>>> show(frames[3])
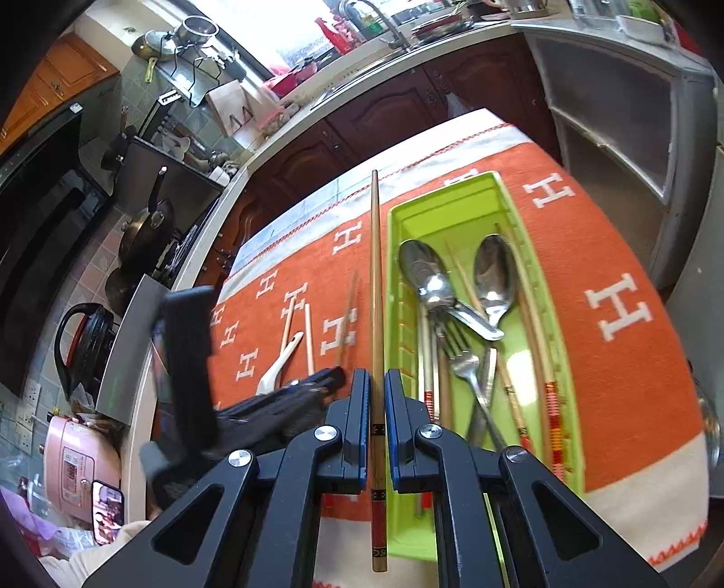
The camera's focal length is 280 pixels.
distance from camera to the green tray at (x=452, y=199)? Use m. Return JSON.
{"value_m": 0.256}
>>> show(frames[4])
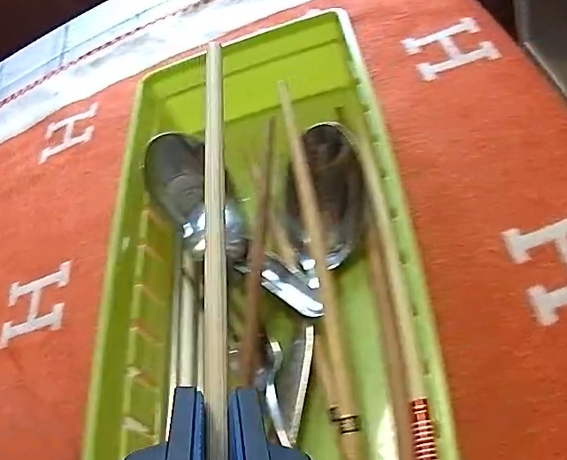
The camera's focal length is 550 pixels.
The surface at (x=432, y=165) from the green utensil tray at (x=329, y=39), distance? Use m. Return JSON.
{"value_m": 0.088}
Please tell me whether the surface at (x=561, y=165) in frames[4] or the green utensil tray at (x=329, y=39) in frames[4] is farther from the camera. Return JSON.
{"value": "green utensil tray at (x=329, y=39) in frames[4]"}
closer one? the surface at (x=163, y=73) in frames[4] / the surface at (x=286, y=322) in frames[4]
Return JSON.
{"value": "surface at (x=286, y=322) in frames[4]"}
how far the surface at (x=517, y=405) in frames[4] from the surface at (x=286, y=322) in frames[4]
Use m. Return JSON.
{"value_m": 0.096}
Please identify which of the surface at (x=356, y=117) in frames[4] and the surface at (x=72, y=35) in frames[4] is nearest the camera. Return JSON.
{"value": "surface at (x=356, y=117) in frames[4]"}
